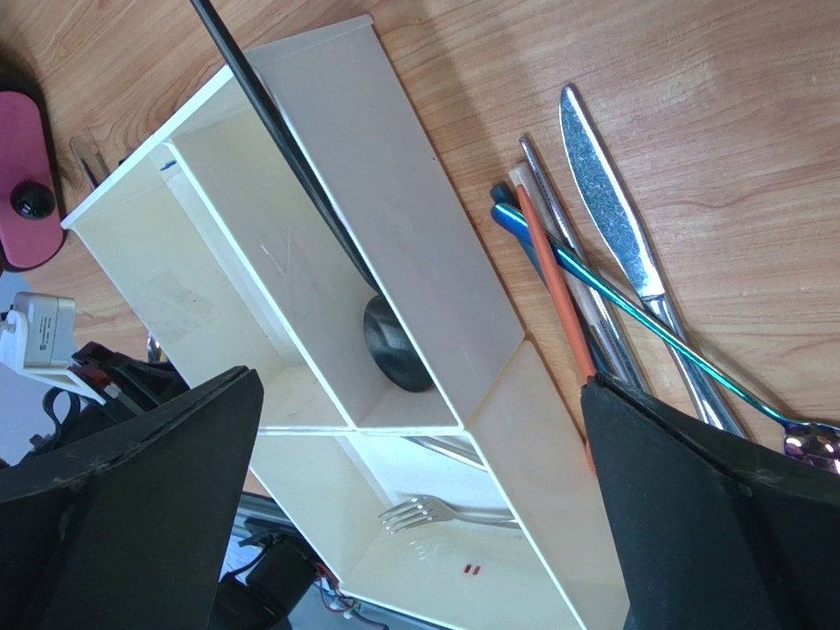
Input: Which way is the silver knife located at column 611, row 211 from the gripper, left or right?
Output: right
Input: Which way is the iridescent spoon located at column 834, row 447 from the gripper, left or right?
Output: right
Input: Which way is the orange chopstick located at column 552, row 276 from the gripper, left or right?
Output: right
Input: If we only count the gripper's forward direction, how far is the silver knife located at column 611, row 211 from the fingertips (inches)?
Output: 3.7 inches
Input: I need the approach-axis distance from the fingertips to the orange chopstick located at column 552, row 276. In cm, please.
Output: 8.6 centimetres
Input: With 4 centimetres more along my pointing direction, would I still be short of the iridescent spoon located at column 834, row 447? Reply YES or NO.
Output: NO
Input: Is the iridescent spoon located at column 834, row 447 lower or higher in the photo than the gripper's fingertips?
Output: lower
